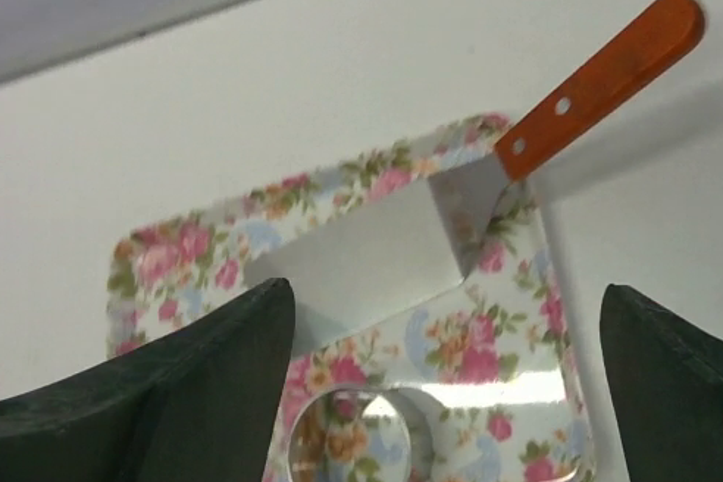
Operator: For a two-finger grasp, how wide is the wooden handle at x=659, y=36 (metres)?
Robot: ~0.024 metres
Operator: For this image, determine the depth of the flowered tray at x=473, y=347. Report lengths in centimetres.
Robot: ~34.6 centimetres
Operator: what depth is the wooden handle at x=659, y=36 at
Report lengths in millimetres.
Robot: ~263 millimetres
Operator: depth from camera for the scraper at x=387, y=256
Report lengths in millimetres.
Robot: ~377 millimetres
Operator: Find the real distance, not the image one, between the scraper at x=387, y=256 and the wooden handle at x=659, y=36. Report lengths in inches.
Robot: ~7.7 inches
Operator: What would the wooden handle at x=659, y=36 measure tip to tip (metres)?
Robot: ~0.114 metres
